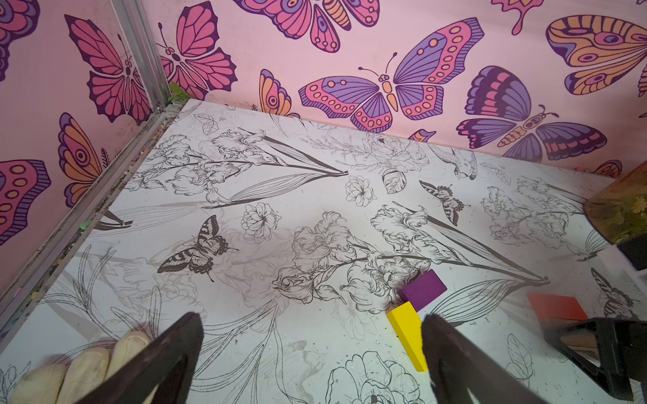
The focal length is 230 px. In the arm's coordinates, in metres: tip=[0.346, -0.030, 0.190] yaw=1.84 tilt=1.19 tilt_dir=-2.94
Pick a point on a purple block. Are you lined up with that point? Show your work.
Purple block: pixel (428, 287)
Spot straight below the gripper: (284, 374)
Gap right in the image ≈ 0.178 m
Gap up in the image ≈ 0.087 m
Image right, in the arm's axes = (cos(yaw), sin(yaw)) = (cos(1.84), sin(1.84)) = (-0.266, 0.964)
Image up, in the arm's axes = (-sin(yaw), cos(yaw)) = (-0.964, -0.266)
Move = gap right * image right + gap up * image up = 0.178 * (-0.266, 0.964) + 0.087 * (-0.964, -0.266) = (-0.131, 0.148) m
Goal = tip + move = (0.346, -0.030) + (-0.131, 0.148) = (0.215, 0.118) m
Length of the move = sqrt((-0.131)^2 + 0.148^2) = 0.198 m
Lined up (within 0.02 m)? 0.198 >= 0.02, so no
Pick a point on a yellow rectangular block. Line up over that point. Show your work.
Yellow rectangular block: pixel (405, 320)
Spot straight below the gripper: (284, 374)
Gap right in the image ≈ 0.137 m
Gap up in the image ≈ 0.047 m
Image right, in the arm's axes = (cos(yaw), sin(yaw)) = (cos(1.84), sin(1.84)) = (-0.266, 0.964)
Image up, in the arm's axes = (-sin(yaw), cos(yaw)) = (-0.964, -0.266)
Move = gap right * image right + gap up * image up = 0.137 * (-0.266, 0.964) + 0.047 * (-0.964, -0.266) = (-0.082, 0.120) m
Goal = tip + move = (0.346, -0.030) + (-0.082, 0.120) = (0.264, 0.090) m
Length of the move = sqrt((-0.082)^2 + 0.120^2) = 0.145 m
Lined up to begin with (within 0.02 m)? 0.145 >= 0.02, so no
